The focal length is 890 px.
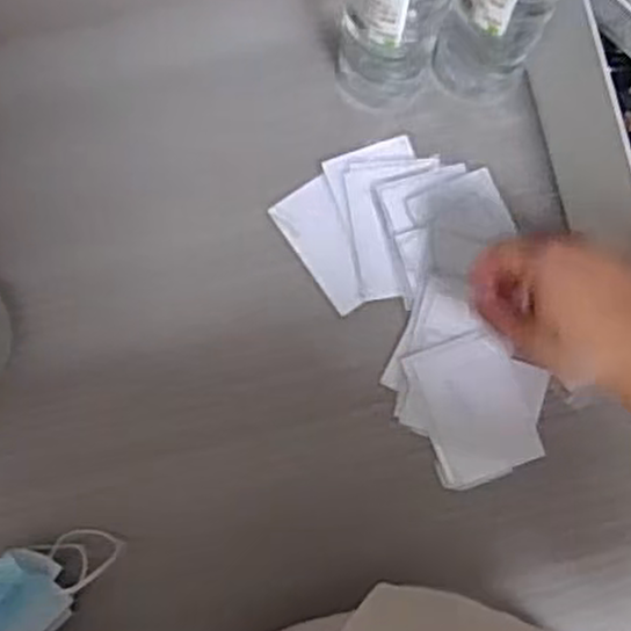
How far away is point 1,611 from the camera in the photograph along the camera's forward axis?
0.543 metres

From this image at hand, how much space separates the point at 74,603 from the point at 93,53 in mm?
352

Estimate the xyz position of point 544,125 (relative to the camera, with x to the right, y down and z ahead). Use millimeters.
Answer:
(160, -129, 643)

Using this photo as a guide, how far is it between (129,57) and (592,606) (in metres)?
0.465

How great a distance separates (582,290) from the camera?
0.473 m

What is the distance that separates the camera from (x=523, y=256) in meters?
0.502

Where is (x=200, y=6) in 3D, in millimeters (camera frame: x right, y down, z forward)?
(-72, -189, 597)

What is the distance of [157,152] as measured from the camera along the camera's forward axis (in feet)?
2.014

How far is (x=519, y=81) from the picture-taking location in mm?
652

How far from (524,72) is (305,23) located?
6.12 inches

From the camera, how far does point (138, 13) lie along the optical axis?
59.1cm

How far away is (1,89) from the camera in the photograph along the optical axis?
621mm

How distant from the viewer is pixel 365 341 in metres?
0.620

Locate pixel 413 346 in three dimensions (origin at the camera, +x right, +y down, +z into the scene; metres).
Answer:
(0.066, 0.023, 0.602)

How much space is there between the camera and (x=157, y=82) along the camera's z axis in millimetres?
605

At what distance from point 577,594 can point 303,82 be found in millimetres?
393

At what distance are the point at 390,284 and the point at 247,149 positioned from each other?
0.131 metres
